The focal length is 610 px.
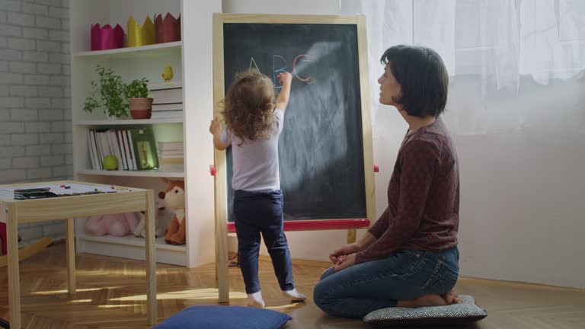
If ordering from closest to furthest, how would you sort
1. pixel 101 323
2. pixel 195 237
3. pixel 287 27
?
pixel 101 323, pixel 287 27, pixel 195 237

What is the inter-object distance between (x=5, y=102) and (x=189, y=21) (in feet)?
5.01

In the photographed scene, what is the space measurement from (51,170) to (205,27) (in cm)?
173

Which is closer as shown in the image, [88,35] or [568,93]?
[568,93]

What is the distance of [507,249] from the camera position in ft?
10.8

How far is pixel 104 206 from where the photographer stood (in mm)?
2574

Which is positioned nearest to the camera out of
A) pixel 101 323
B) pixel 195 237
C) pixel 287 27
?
pixel 101 323

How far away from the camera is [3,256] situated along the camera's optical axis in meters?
3.79

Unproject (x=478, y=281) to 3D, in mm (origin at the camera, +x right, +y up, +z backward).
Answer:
(1014, -636, -3328)

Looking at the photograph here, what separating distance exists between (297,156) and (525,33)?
4.29ft

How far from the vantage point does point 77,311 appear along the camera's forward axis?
2.92 metres

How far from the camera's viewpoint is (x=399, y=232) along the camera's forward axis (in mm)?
2199

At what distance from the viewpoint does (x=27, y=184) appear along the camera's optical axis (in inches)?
117

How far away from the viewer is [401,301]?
2301 mm

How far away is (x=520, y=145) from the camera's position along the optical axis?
3203mm

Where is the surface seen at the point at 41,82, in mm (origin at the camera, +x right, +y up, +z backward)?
(-1854, 605, -4516)

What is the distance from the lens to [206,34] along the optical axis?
3893mm

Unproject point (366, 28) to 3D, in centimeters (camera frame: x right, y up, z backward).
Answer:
(42, 76, -344)

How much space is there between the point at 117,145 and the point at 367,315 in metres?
2.54

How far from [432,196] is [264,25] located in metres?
1.48

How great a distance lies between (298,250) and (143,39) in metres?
1.74
